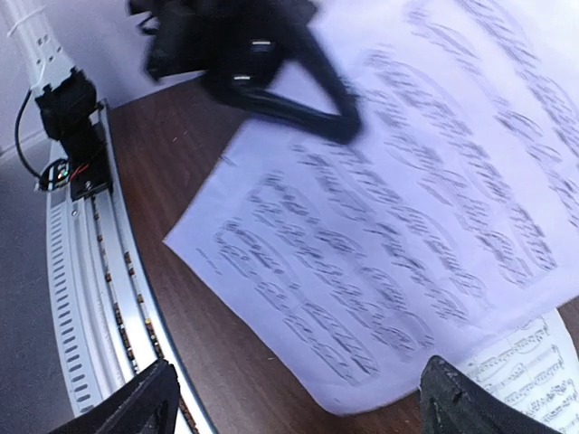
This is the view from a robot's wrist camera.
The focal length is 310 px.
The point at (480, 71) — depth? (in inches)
About 4.1in.
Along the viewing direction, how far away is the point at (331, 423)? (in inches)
About 8.5in.
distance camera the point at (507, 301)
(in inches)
About 4.9in.
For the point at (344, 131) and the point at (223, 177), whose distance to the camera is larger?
The point at (223, 177).
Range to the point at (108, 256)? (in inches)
About 12.5in.
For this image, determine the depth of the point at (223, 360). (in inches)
About 10.0in.
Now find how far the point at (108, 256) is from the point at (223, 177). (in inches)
About 9.0in.
